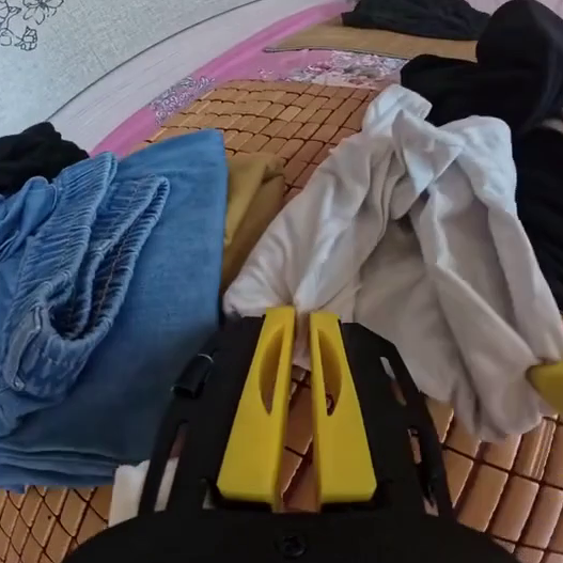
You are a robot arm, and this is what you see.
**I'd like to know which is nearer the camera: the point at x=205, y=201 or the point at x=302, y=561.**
point at x=302, y=561

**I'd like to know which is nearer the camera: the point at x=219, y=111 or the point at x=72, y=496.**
point at x=72, y=496

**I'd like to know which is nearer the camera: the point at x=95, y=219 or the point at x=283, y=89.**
point at x=95, y=219

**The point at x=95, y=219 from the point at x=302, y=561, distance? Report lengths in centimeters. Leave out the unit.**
21.7

